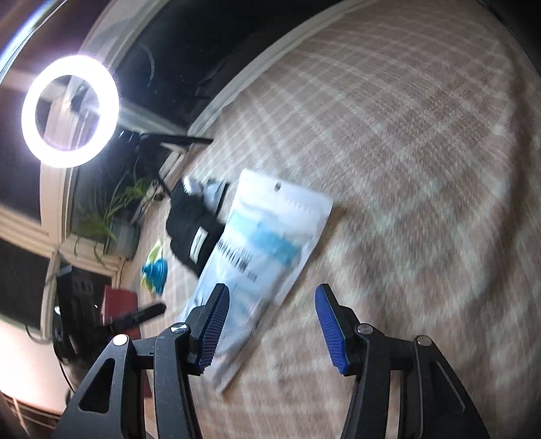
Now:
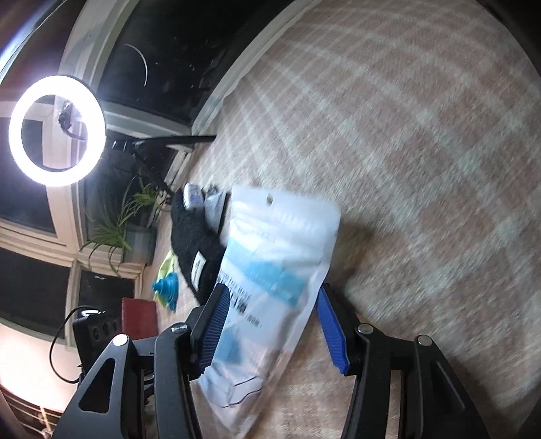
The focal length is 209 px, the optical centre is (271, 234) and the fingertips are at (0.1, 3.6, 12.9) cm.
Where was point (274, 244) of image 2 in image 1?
[277, 219]
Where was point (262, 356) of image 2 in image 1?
[255, 305]
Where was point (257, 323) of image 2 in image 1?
[255, 278]
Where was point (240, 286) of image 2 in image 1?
[243, 248]
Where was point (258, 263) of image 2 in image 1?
[262, 232]
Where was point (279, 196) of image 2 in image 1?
[285, 184]
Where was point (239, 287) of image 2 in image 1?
[242, 249]
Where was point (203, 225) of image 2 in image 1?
[203, 207]
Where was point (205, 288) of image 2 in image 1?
[204, 259]
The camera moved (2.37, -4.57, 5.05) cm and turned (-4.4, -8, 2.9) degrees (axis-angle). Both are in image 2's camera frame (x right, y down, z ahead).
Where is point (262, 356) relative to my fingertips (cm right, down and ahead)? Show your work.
In image 1: (255, 305)
Lens distortion: too large to triangulate
Depth by eye ≈ 13.3 cm
Right of the camera ≈ -0.6 cm
Down from the camera ≈ 8.8 cm
Offset = (right, down, depth) - fingertips = (-0.6, 8.8, 13.3) - (0.1, 3.6, 12.9) = (-0.7, 5.2, 0.4) cm
Would the fingertips close on that exact spot? no
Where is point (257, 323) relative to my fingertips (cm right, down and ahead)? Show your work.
In image 1: (255, 278)
Lens distortion: too large to triangulate
Depth by eye ≈ 14.0 cm
Right of the camera ≈ -1.0 cm
Down from the camera ≈ 6.4 cm
Offset = (right, down, depth) - fingertips = (-1.0, 6.4, 14.0) - (0.1, 3.6, 12.9) = (-1.1, 2.8, 1.1) cm
Would the fingertips close on that exact spot? no
